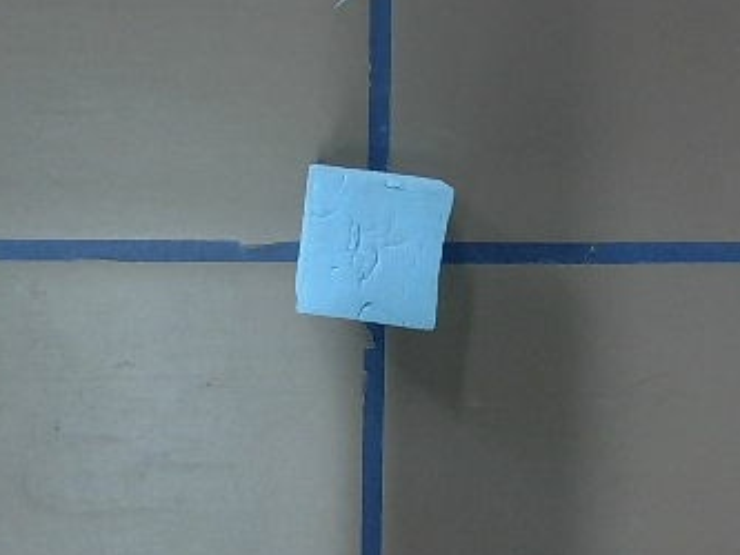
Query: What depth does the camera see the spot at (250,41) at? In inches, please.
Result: 18.0in.
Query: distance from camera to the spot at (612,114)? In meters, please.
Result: 0.472m.
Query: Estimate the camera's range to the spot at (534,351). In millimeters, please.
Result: 490mm.
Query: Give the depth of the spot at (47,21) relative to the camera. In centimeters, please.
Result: 45.2cm.
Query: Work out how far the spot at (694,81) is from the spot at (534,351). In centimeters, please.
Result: 14.4cm.
